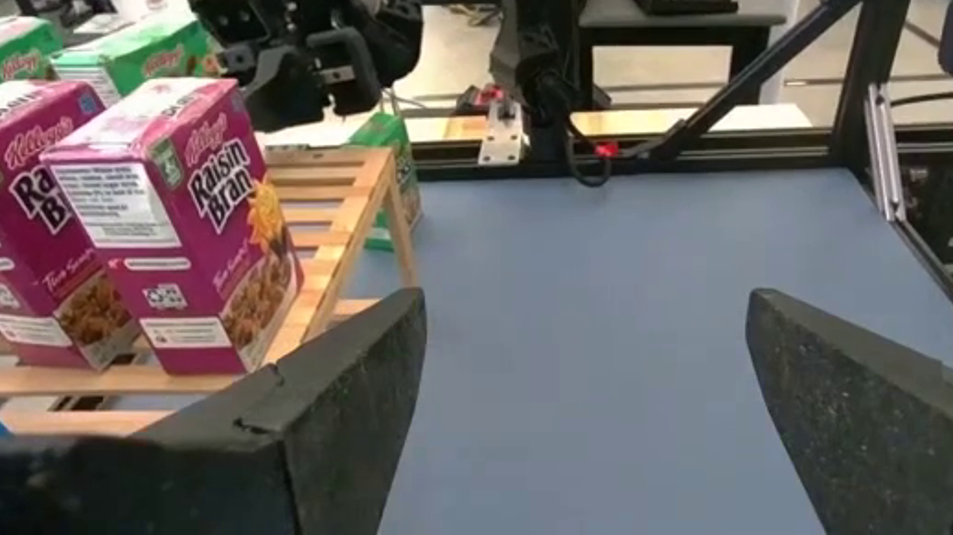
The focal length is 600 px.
Planning a pinch grasp: is the pink Raisin Bran box seen at <159, 166> narrower than the 0.032 m finger gap? (Y/N) N
Ranking the pink Raisin Bran box seen at <159, 166> and the green cereal box seen at <0, 50> by distance from the camera, which comes out farther? green cereal box
How long is the pink Raisin Bran box seen at <159, 166>, as best you can tell? [metres] No need to be exact. Number only. 0.13
